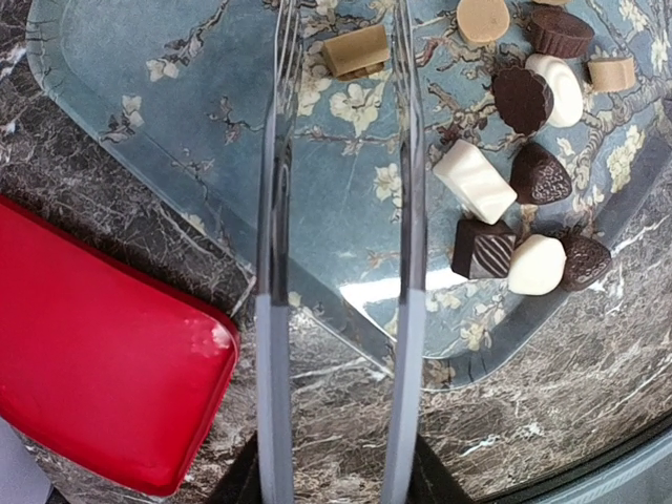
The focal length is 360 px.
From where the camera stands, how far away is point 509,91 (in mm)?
131

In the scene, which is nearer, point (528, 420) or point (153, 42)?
point (153, 42)

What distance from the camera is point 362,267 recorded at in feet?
0.55

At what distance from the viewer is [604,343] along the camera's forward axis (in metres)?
0.20

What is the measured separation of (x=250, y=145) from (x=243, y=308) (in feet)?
0.26

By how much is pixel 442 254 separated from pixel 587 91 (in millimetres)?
121

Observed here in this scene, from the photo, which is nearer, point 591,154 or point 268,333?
point 268,333

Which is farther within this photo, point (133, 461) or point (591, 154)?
point (133, 461)

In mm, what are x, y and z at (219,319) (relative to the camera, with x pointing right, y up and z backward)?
(-51, -32, -165)

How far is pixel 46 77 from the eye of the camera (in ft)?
0.37

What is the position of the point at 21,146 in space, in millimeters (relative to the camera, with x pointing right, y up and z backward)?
(-163, 57, -138)

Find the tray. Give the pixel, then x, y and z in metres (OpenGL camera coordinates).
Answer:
[189,126], at (-0.059, 0.054, -0.141)

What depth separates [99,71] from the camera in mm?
127

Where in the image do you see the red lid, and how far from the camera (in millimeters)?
(95, 347), 174 millimeters

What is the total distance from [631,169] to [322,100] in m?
0.19

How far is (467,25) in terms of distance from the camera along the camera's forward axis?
4.63 inches

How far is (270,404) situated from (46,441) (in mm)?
276

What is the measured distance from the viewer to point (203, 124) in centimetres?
14.1

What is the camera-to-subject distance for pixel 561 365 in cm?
20.7
